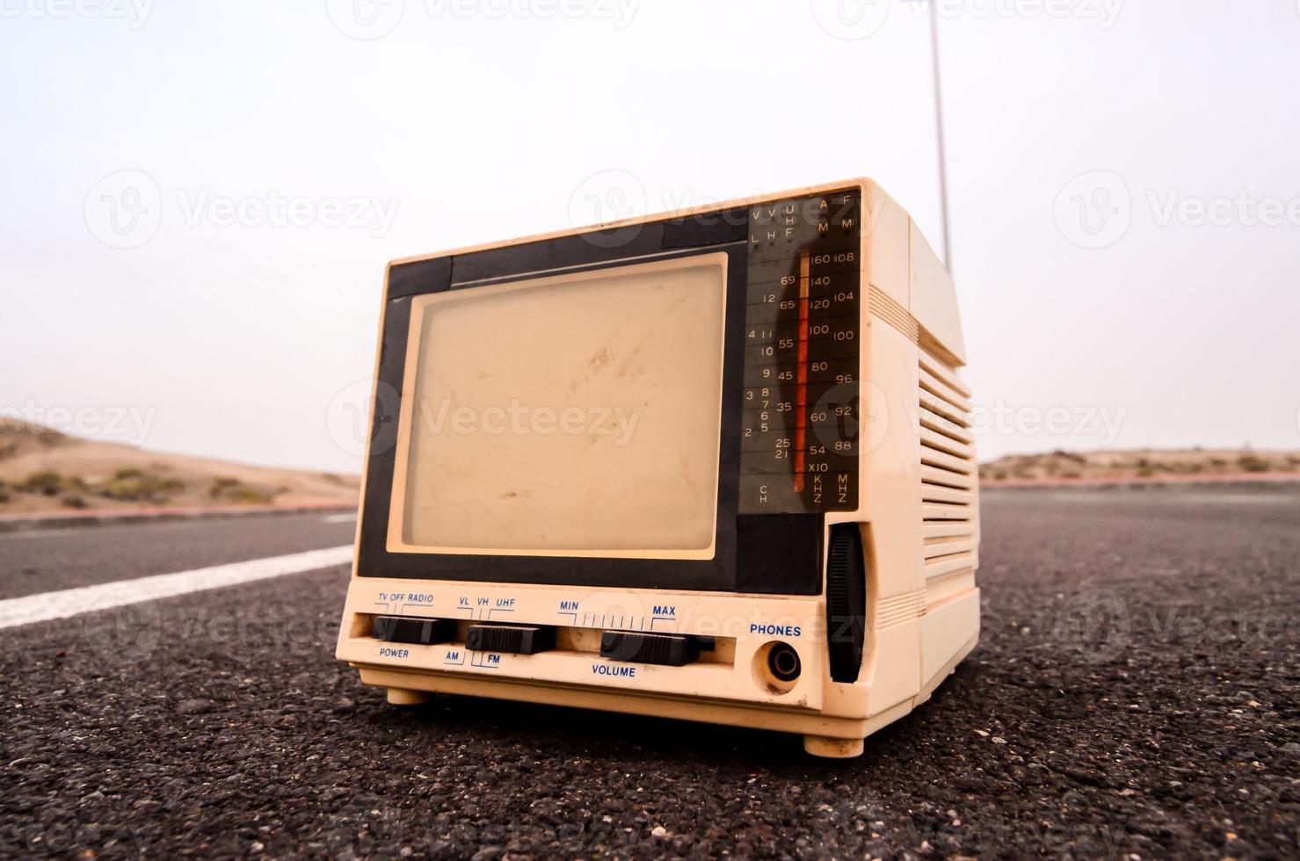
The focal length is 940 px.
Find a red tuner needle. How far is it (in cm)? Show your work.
Pixel: (802, 372)
Opposite edges: (797, 492), (805, 249)
Size in pixels = √((805 - 797)² + (492 - 249)²) = 243 px
True size ≈ 5.8 cm
Depth = focal length × true size / size in pixels = 940 × 5.8 / 243 = 22.4 cm
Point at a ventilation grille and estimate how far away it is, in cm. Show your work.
Pixel: (947, 469)
Opposite edges: (933, 358), (952, 570)
Size in pixels = √((952 - 933)² + (570 - 358)²) = 213 px
True size ≈ 6.6 cm
Depth = focal length × true size / size in pixels = 940 × 6.6 / 213 = 29.1 cm
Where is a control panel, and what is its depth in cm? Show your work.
Pixel: (802, 356)
Opposite edges: (795, 512), (808, 198)
Size in pixels = √((808 - 795)² + (512 - 198)²) = 314 px
True size ≈ 7.6 cm
Depth = focal length × true size / size in pixels = 940 × 7.6 / 314 = 22.8 cm
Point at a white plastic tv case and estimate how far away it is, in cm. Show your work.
Pixel: (675, 470)
Opposite edges: (363, 507), (971, 439)
Size in pixels = √((971 - 363)² + (507 - 439)²) = 612 px
True size ≈ 15.9 cm
Depth = focal length × true size / size in pixels = 940 × 15.9 / 612 = 24.4 cm
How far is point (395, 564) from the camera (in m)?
0.271
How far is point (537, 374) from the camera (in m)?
0.265
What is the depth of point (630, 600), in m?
0.231
